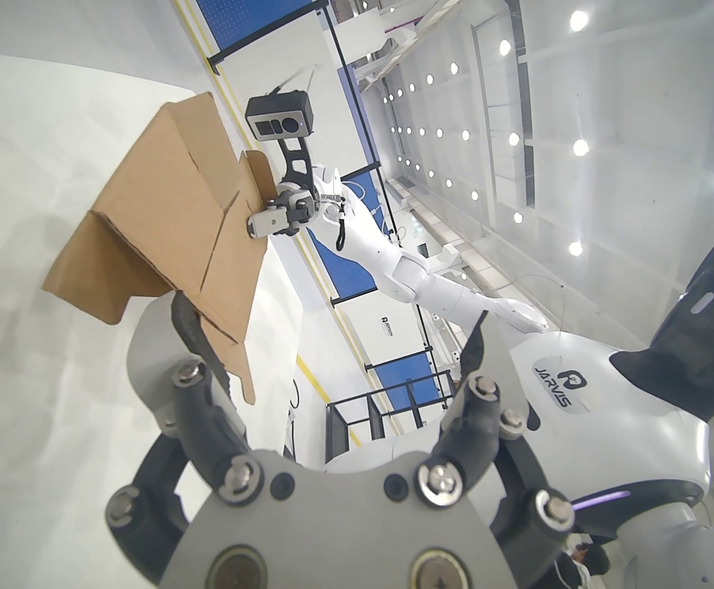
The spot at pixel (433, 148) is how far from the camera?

~6.05m

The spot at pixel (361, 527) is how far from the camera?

~0.05m

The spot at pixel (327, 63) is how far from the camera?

~2.38m

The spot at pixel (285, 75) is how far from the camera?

~2.43m

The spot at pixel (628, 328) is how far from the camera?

~3.33m

